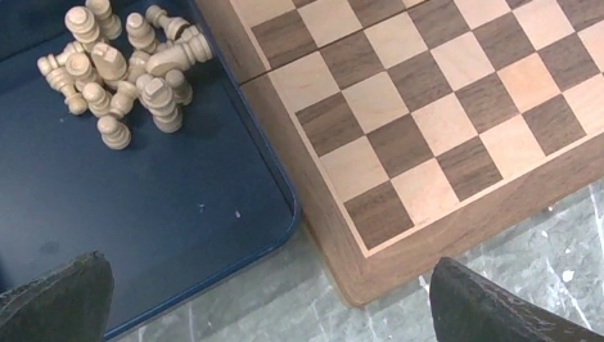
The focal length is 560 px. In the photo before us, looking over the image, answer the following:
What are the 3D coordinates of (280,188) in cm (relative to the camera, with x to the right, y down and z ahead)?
(-1.3, 1.1, 32.9)

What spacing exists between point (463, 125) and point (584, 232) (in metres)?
0.11

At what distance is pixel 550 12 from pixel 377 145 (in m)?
0.14

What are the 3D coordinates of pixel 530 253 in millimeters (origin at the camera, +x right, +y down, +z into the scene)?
(141, 52, 344)

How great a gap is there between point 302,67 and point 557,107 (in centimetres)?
15.7

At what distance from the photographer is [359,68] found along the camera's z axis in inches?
13.19

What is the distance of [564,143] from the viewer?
0.34 metres

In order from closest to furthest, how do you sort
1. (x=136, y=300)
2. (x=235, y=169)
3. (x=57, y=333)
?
1. (x=57, y=333)
2. (x=136, y=300)
3. (x=235, y=169)

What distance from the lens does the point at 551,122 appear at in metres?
0.34

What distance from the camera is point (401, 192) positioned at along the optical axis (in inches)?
12.60

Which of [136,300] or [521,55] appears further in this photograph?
[521,55]

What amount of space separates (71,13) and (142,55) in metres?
0.05

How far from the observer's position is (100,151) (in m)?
0.33

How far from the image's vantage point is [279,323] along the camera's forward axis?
32.1 centimetres

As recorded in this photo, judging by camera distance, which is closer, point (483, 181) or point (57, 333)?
point (57, 333)

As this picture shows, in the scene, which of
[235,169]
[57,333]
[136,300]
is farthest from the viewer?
[235,169]

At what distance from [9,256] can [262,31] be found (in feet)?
0.65

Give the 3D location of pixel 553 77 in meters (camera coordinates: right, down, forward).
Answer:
(0.154, -0.057, 0.346)

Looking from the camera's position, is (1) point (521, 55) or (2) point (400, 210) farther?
(1) point (521, 55)

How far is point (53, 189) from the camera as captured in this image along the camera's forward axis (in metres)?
0.33

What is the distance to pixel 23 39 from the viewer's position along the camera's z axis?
33.1 centimetres

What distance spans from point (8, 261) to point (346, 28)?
0.24 metres

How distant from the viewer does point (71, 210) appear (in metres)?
0.32
